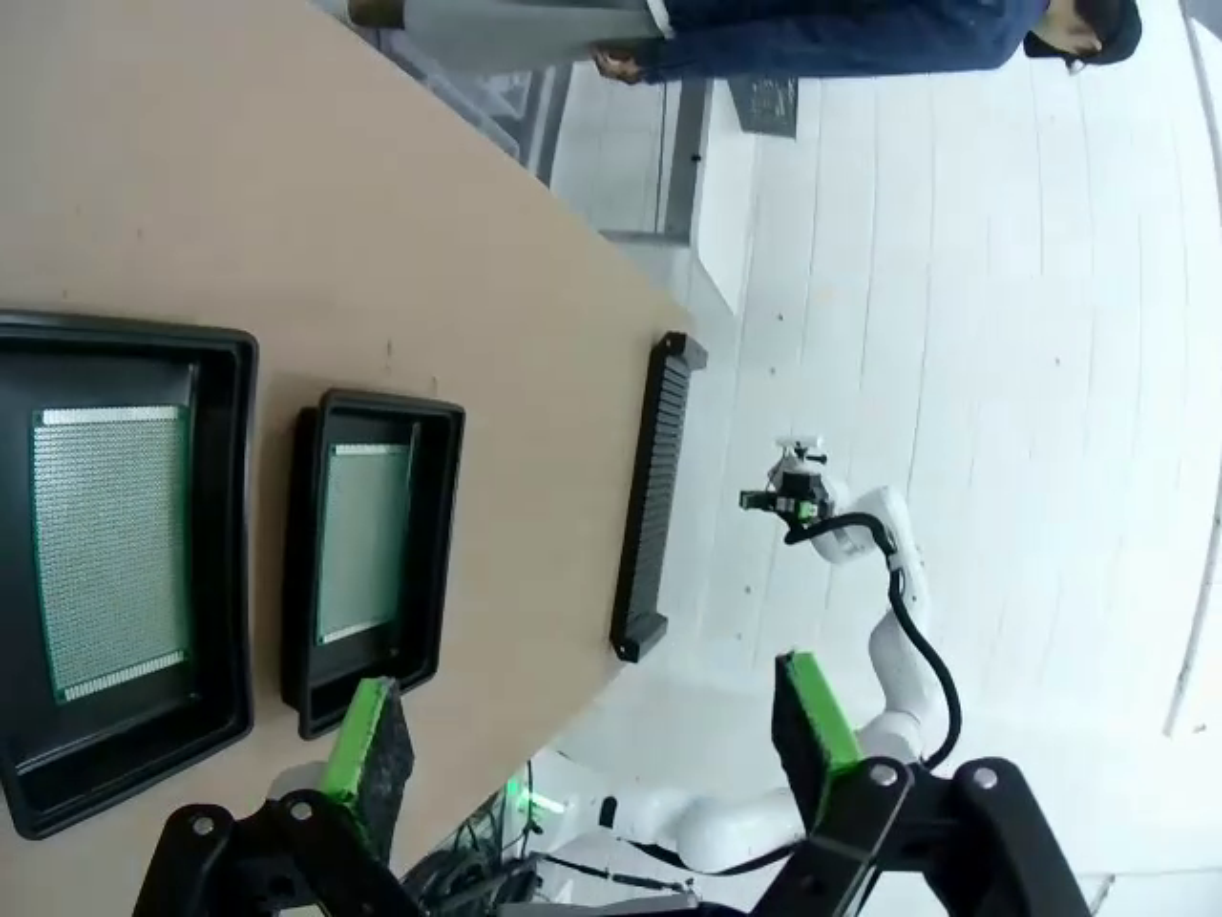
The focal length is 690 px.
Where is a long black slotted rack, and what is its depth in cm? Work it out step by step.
Pixel: (650, 497)
Edge pixels: (632, 662), (681, 333)
Span in the image = sqrt((681 - 632)^2 + (662 - 333)^2) = 333 px
True span: about 47.9 cm
Distance from the camera = focal length * true span / span in the image = 690 * 47.9 / 333 = 99.3 cm
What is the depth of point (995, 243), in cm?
179.8
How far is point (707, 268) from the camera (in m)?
1.264
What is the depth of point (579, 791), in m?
1.071
